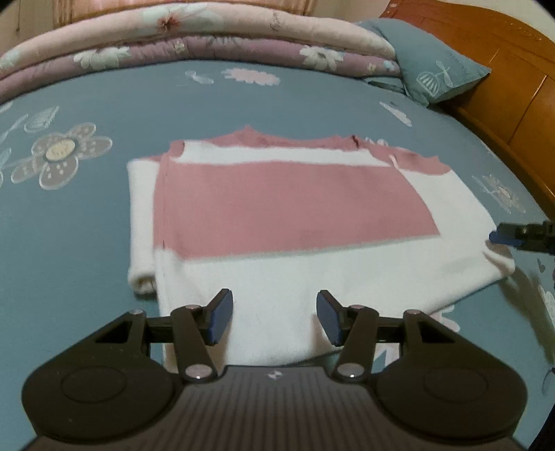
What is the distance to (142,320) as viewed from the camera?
3.36 inches

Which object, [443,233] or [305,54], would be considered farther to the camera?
[305,54]

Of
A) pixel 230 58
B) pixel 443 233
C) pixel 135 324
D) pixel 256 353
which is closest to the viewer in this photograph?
pixel 135 324

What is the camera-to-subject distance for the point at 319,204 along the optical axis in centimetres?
25.4

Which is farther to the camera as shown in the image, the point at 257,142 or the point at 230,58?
the point at 230,58

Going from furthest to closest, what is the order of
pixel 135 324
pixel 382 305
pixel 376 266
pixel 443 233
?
pixel 443 233
pixel 376 266
pixel 382 305
pixel 135 324

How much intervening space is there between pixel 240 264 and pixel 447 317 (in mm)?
204

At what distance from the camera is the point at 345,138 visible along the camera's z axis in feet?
1.305

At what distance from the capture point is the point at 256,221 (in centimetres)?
22.3

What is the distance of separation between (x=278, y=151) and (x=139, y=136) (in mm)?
198

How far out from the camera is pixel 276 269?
0.202 meters

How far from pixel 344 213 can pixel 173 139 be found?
24.1cm

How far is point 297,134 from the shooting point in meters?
0.379

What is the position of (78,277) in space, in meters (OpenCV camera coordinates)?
(-0.163, 0.036, 0.167)

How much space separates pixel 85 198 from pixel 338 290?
270 millimetres

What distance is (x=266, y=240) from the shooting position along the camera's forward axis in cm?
21.4

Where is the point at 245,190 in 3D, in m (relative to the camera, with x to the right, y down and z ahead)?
(-0.028, -0.041, 0.242)

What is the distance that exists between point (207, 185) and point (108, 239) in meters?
0.107

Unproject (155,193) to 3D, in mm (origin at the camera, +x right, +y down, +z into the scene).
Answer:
(-108, -36, 215)

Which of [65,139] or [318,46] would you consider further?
[318,46]

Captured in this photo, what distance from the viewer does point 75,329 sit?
14.0cm

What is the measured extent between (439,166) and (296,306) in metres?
0.385

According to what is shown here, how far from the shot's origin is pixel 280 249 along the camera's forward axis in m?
0.213
